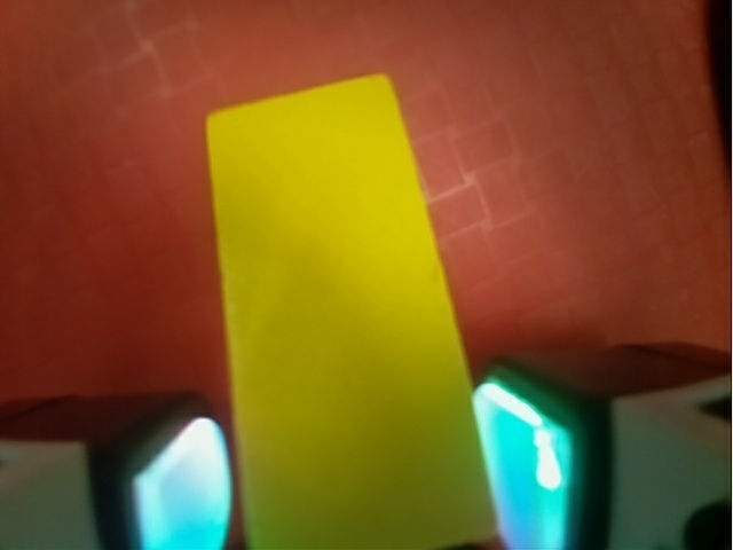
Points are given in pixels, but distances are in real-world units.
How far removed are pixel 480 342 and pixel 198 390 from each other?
0.051m

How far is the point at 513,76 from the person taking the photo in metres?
0.060

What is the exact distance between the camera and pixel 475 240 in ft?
0.209

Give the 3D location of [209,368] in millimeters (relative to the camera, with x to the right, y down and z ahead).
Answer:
(-25, 16, 67)

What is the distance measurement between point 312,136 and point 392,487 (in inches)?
1.87

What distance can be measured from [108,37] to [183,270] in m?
0.042

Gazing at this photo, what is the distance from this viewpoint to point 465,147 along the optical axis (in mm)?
62

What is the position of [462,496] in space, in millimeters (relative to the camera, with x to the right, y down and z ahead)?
(13, 24, 41)

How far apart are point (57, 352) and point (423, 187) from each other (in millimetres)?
72

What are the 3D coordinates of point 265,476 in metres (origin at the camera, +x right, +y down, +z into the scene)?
(-0.010, 0.023, 0.043)

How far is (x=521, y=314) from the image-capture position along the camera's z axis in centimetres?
6.5

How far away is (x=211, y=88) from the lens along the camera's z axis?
6.0 centimetres

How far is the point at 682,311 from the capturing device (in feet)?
0.216

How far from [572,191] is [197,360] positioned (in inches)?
2.81

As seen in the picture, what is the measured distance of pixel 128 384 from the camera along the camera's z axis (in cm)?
6.7

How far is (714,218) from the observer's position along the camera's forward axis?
0.063 meters

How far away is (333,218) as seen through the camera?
0.052 m

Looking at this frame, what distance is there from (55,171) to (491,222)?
0.248 ft
